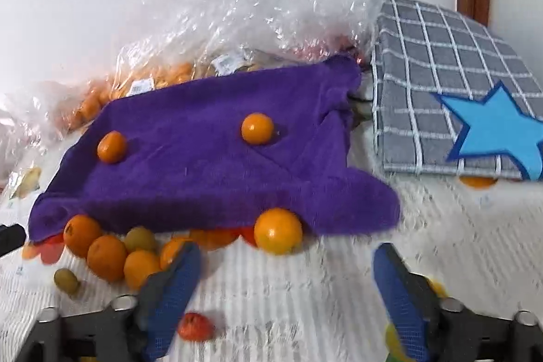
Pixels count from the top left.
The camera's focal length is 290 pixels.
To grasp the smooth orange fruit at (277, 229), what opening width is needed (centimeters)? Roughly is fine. ~3 cm.
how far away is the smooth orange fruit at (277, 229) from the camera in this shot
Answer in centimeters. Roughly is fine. ~20 cm.
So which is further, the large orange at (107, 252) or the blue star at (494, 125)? The blue star.
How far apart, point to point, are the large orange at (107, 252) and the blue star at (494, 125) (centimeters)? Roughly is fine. ~38 cm.
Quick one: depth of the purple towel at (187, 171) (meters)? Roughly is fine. ~0.28 m.
